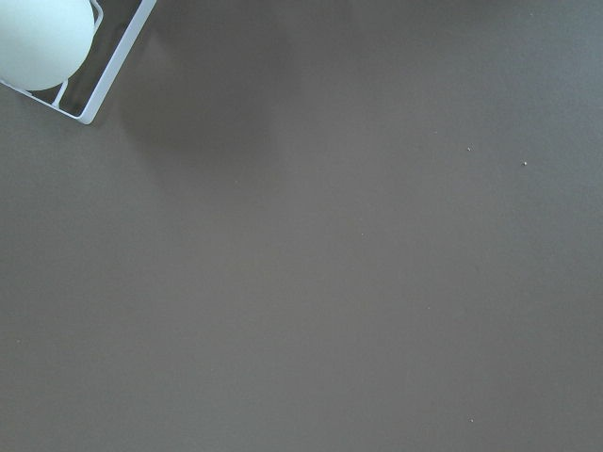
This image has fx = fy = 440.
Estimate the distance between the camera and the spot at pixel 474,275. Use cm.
The z-distance from the camera to the spot at pixel 474,275 is 31.9 cm.
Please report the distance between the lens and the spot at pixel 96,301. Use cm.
The range from the camera to the spot at pixel 96,301 is 33.5 cm.
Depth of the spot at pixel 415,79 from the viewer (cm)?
The distance between the lens and the spot at pixel 415,79 is 33.2 cm.
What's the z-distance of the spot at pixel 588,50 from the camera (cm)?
Seen from the camera, the spot at pixel 588,50 lies at a depth of 32.6 cm.
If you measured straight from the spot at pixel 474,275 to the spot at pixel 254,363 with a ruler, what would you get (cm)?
The estimated distance from the spot at pixel 254,363 to the spot at pixel 474,275 is 17.3 cm.
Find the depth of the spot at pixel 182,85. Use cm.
Seen from the camera, the spot at pixel 182,85 lies at a depth of 34.4 cm.
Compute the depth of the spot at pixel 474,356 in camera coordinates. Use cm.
Measured from the camera, the spot at pixel 474,356 is 31.5 cm away.
